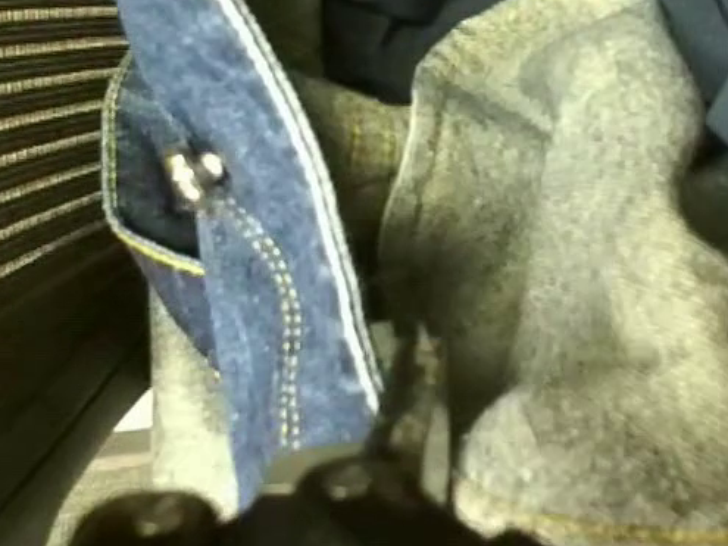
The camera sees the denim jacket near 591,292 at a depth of 17 centimeters.
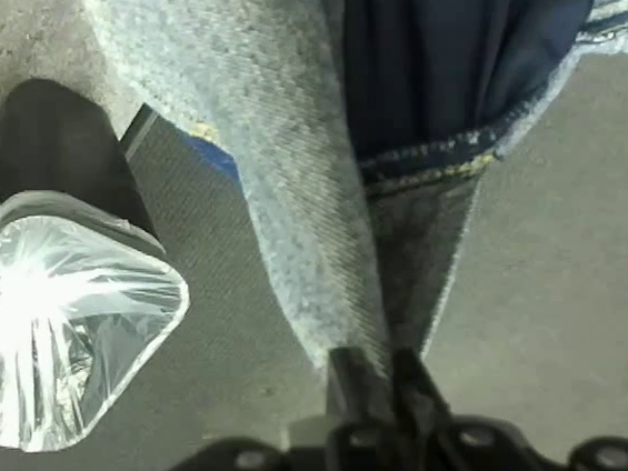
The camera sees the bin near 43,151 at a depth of 114 centimeters.
